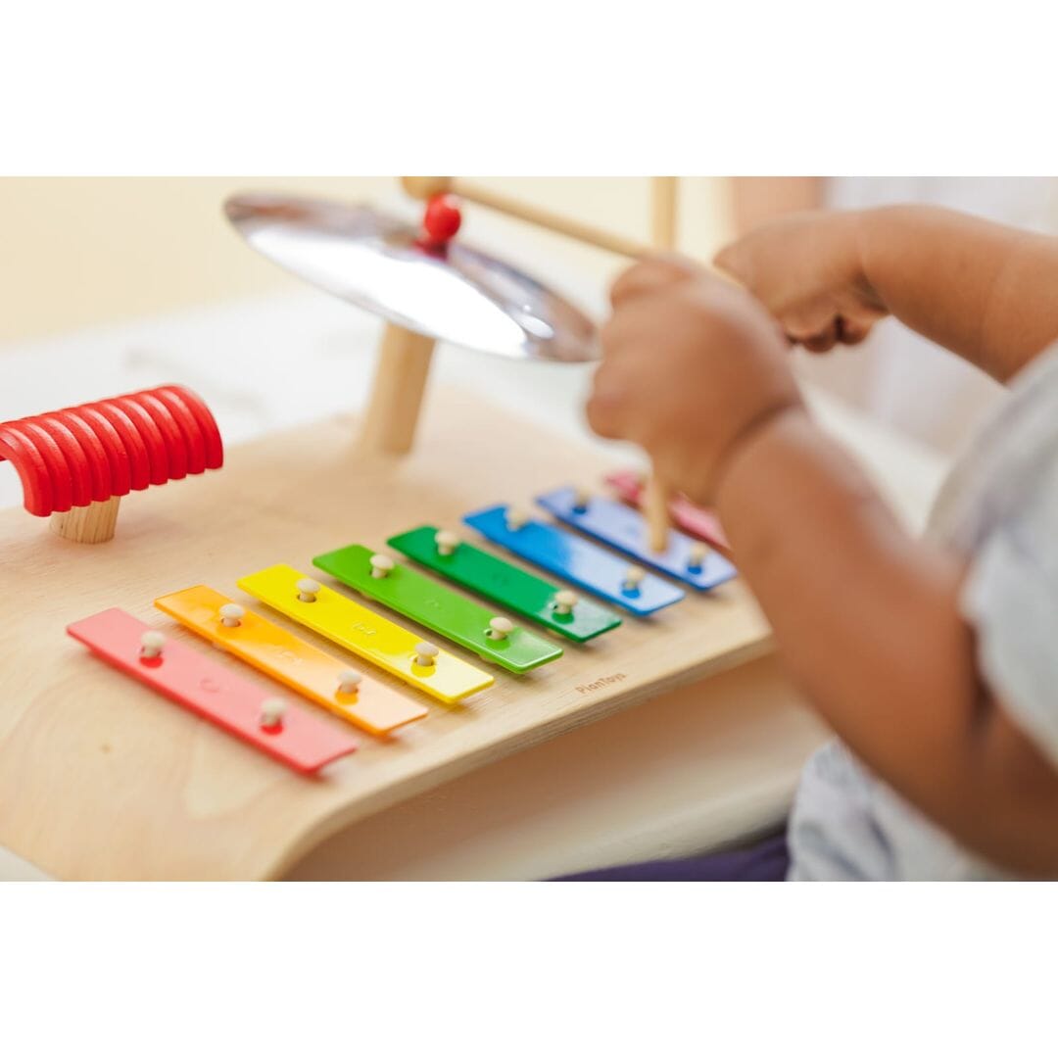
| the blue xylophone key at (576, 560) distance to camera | 864 millimetres |
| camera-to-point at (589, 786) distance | 809 millimetres |
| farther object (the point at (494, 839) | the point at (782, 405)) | The point at (494, 839) |
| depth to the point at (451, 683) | 767 millimetres |
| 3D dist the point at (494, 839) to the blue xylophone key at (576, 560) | 125 millimetres |
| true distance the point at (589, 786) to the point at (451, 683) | 71 millimetres |
